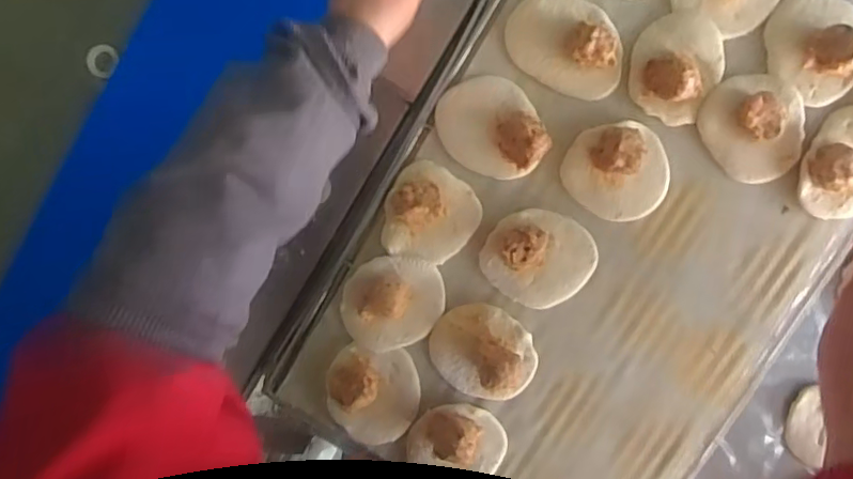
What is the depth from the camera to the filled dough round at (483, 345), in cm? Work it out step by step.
Edges: (428, 351), (536, 352)
Real span parallel to the image plane: about 10.0 cm
Apparent span = sqrt((536 - 428)^2 + (352 - 351)^2) = 108 px
Focal length: about 620 px
Distance = focal length * real span / apparent span = 620 * 10.0 / 108 = 57.4 cm
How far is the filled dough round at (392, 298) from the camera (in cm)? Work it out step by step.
Edges: (340, 304), (445, 304)
Real span parallel to the image plane: about 9.6 cm
Apparent span = 445 - 340 = 105 px
Distance = focal length * real span / apparent span = 620 * 9.6 / 105 = 56.7 cm
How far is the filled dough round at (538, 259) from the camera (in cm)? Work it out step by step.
Edges: (478, 258), (598, 258)
Real span parallel to the image plane: about 10.9 cm
Apparent span = 598 - 478 = 120 px
Distance = focal length * real span / apparent span = 620 * 10.9 / 120 = 56.3 cm
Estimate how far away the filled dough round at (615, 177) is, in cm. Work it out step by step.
Edges: (559, 170), (670, 171)
Real span parallel to the image plane: about 10.0 cm
Apparent span = sqrt((670 - 559)^2 + (171 - 170)^2) = 111 px
Distance = focal length * real span / apparent span = 620 * 10.0 / 111 = 55.9 cm
